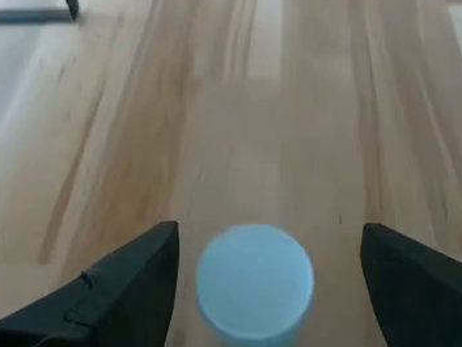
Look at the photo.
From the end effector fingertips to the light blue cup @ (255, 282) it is 2 centimeters.
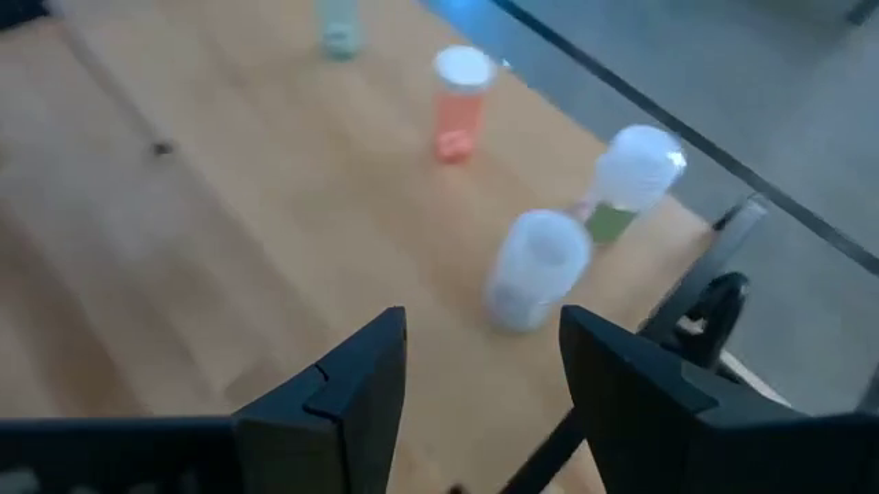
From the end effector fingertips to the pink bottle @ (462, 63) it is 14 centimeters.
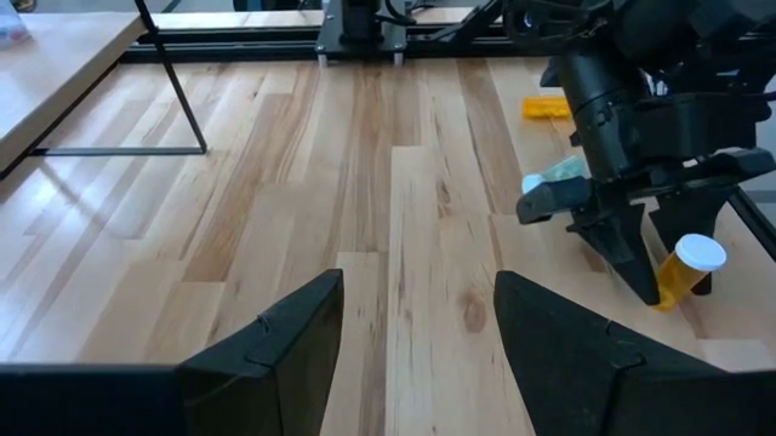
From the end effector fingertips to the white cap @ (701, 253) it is 24 centimeters.
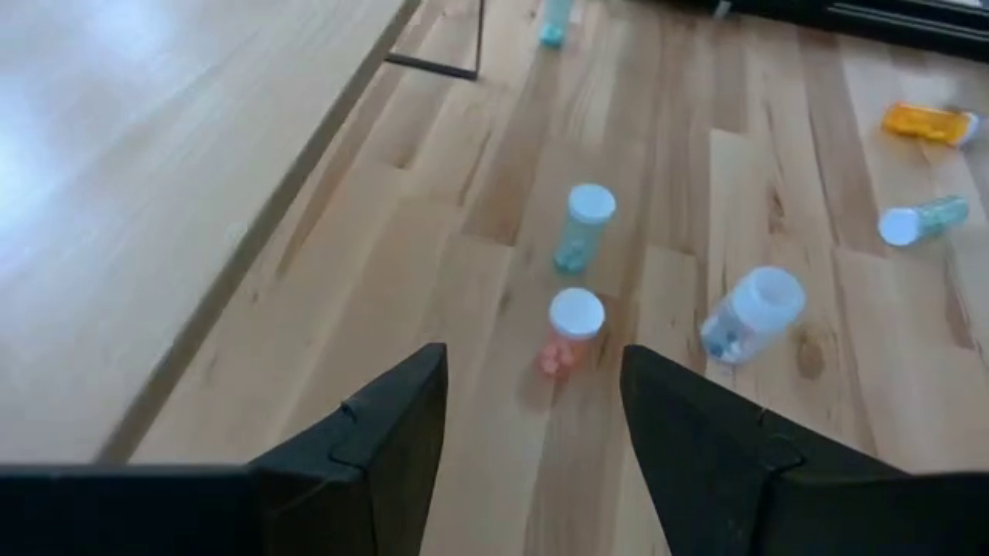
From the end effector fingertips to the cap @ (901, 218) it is 38 centimeters.
